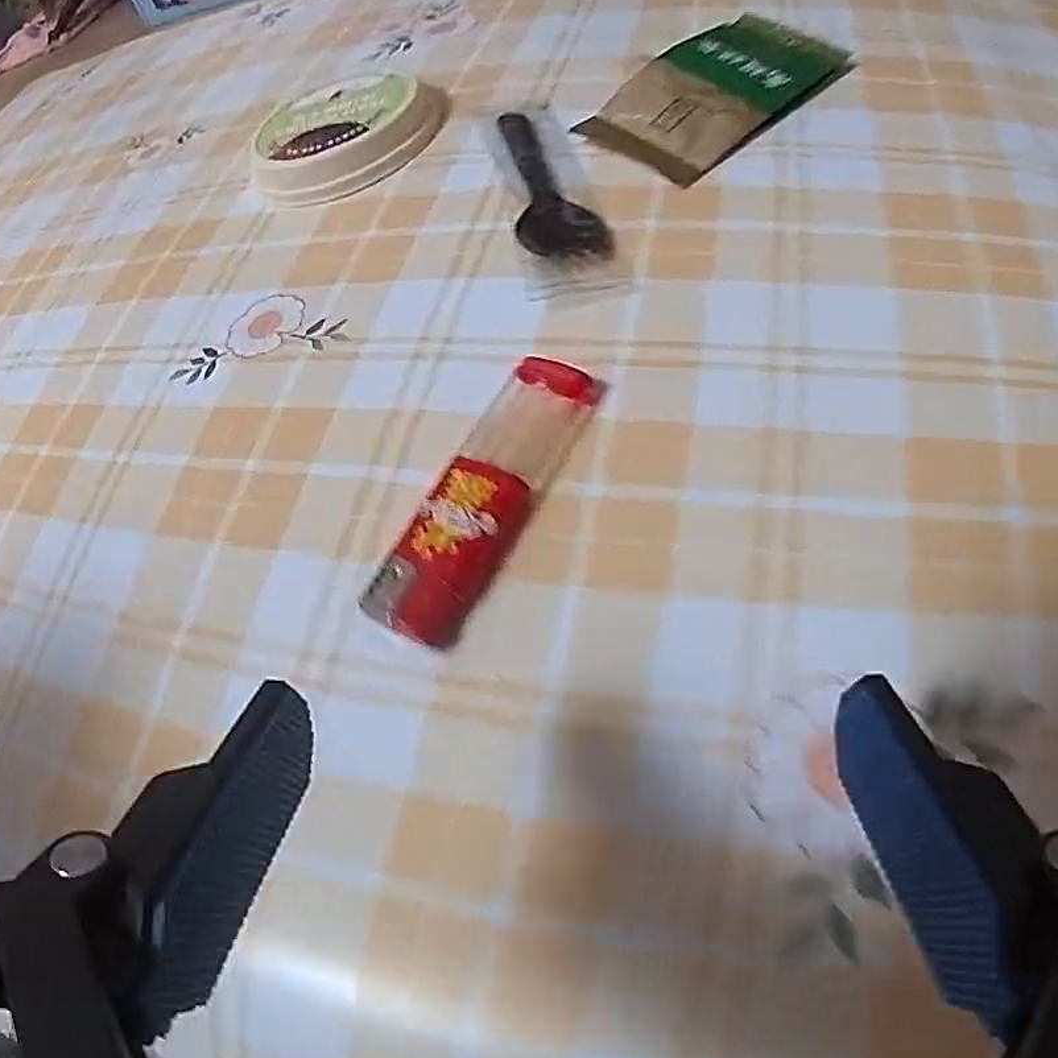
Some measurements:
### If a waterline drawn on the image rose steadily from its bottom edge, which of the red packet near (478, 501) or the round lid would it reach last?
The round lid.

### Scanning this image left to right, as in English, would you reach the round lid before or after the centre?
Before.

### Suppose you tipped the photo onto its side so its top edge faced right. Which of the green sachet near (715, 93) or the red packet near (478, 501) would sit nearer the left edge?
The red packet.

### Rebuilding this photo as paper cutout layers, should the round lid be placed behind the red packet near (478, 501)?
Yes.

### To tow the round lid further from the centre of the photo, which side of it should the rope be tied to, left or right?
Left.

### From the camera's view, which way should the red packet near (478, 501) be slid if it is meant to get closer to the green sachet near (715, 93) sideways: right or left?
Right.

